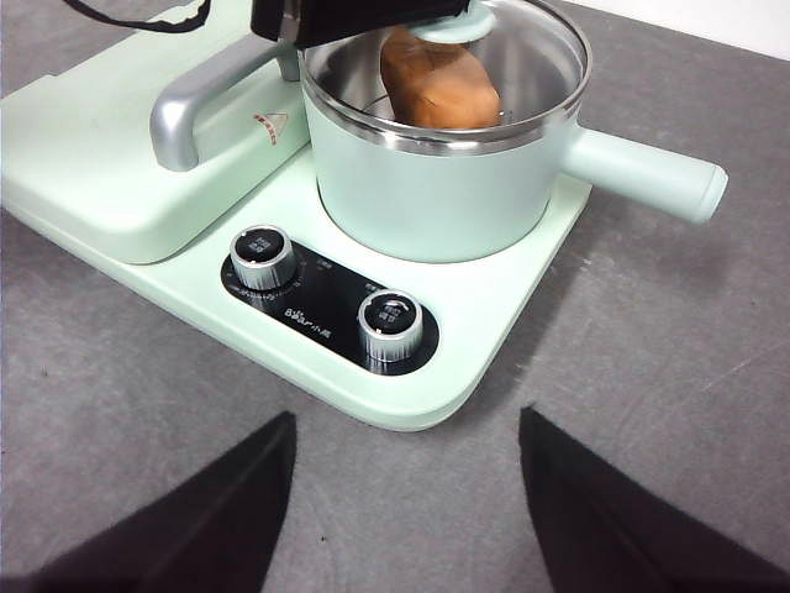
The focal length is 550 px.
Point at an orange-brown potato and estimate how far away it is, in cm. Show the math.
Pixel: (438, 80)
Opposite edges: (382, 77), (488, 77)
Size in the image = 488 − 382 = 106 px
Actual size ≈ 6.2 cm
Depth = focal length × actual size ÷ size in the image = 550 × 6.2 ÷ 106 = 32.2 cm
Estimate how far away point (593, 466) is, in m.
0.09
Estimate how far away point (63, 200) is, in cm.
31.6
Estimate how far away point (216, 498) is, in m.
0.08
